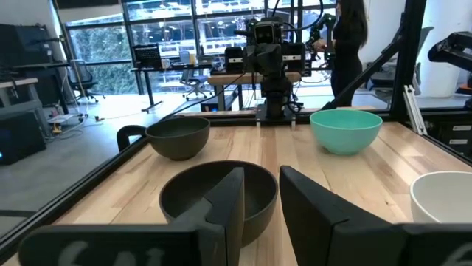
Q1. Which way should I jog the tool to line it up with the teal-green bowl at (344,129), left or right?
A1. right

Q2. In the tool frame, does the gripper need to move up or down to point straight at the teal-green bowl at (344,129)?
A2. down

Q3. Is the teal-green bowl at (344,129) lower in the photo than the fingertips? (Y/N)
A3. N

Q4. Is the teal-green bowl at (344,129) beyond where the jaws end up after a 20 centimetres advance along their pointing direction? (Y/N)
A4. Y

